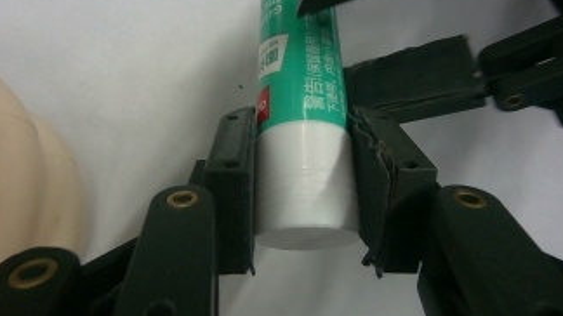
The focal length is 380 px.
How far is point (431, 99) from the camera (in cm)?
11.2
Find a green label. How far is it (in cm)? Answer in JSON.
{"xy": [299, 61], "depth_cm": 8.8}
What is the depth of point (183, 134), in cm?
16.6
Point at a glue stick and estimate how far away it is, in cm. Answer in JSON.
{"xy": [304, 184], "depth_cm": 7.6}
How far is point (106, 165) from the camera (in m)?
0.157
